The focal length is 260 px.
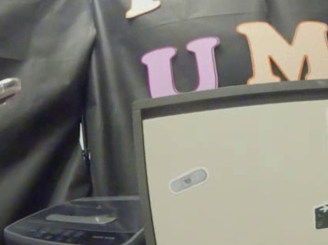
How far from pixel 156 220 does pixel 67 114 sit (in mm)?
703

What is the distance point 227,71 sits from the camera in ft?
2.692

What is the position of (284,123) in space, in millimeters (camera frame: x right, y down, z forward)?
(151, -3, 301)

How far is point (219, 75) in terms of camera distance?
0.833 meters

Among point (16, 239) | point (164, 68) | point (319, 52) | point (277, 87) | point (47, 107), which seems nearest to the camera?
point (277, 87)

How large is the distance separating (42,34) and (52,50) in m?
0.097

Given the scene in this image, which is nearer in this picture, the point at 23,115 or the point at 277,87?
the point at 277,87

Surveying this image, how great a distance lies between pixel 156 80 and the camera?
940 mm

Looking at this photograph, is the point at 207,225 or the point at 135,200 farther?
the point at 135,200

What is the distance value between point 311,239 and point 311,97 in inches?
8.62

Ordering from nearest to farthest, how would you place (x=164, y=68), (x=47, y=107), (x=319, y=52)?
(x=319, y=52) < (x=47, y=107) < (x=164, y=68)

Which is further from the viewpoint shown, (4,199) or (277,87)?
(4,199)

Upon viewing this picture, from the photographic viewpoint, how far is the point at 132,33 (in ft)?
3.265

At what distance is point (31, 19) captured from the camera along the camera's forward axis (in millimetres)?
850

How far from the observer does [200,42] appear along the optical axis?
0.871 m

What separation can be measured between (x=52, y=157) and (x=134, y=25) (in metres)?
0.664

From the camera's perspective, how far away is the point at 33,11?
86.4cm

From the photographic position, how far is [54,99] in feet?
2.819

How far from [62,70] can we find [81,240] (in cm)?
72.6

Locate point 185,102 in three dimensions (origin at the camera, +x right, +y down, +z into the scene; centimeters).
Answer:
(2.8, -3.2, 35.1)

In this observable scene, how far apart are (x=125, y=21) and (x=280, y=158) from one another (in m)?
0.974

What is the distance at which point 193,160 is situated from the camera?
1.094ft

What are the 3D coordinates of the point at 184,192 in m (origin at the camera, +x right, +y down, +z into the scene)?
(0.026, 0.107, 0.330)
